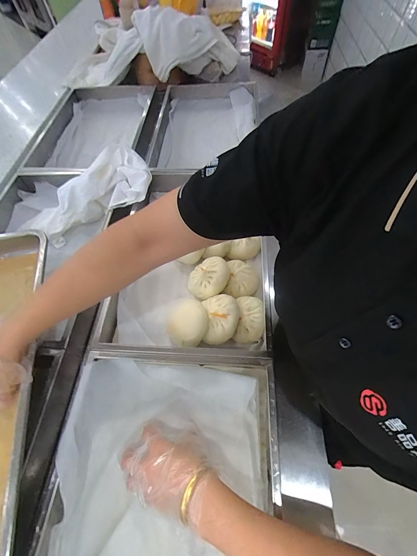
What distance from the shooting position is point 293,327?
0.293 m

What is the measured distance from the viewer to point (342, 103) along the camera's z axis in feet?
0.623

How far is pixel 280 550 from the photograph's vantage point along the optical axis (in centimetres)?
24.5

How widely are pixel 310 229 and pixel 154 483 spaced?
0.332 m

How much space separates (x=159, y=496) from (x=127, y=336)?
264 millimetres

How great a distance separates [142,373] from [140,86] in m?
0.952

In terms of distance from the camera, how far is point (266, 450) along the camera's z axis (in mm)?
415

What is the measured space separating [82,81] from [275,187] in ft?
4.120

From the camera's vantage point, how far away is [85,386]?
0.412 m

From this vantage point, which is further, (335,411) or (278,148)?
(335,411)

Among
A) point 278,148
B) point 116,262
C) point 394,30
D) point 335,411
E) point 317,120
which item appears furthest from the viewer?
point 394,30

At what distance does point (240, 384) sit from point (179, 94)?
37.06 inches

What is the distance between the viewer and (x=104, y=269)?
12.30 inches

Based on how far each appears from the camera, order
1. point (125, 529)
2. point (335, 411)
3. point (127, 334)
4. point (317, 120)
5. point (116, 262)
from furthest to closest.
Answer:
1. point (127, 334)
2. point (125, 529)
3. point (116, 262)
4. point (335, 411)
5. point (317, 120)

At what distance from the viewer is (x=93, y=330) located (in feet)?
1.643

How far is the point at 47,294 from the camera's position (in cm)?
30.8

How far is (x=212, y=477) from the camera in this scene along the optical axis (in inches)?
11.26

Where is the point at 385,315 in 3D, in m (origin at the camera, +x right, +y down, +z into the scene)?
(0.130, 0.027, 0.193)

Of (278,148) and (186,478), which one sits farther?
(186,478)

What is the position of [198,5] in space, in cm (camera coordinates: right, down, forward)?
(-4.7, -123.9, 119.6)

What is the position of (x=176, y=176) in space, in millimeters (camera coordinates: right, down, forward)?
(-82, -257, 663)

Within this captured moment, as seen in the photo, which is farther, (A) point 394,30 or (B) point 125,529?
(A) point 394,30

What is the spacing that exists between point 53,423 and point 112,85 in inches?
41.84
